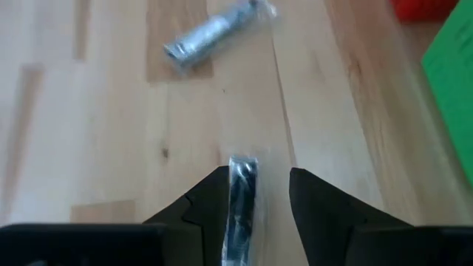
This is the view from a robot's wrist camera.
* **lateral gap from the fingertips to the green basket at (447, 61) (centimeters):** right by 10.6
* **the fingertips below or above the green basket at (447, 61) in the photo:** below
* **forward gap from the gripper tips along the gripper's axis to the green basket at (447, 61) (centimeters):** 4.2
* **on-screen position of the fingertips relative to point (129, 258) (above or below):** above
